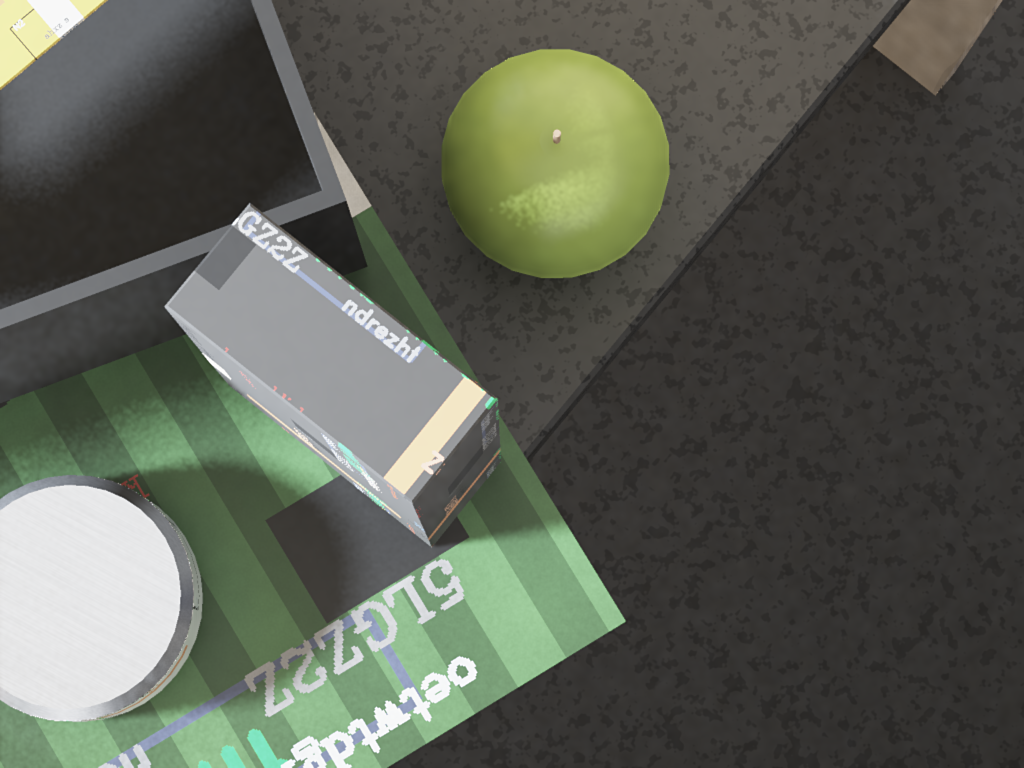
Of the can located at (x=91, y=599) and the box located at (x=341, y=374), the one farther from the camera is the can.
The point at (x=24, y=34) sits 869 mm from the camera.
The point at (x=668, y=306) lies at roughly 1652 mm from the camera.
